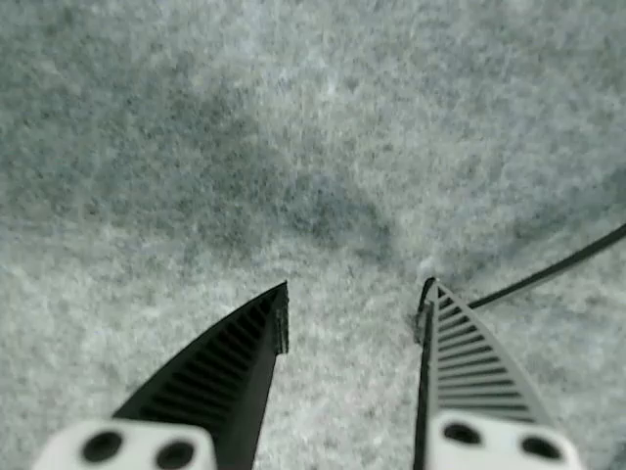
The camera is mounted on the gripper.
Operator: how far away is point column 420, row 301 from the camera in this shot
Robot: 13 centimeters.
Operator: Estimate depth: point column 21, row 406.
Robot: 15 centimeters.
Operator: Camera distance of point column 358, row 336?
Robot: 14 centimeters.
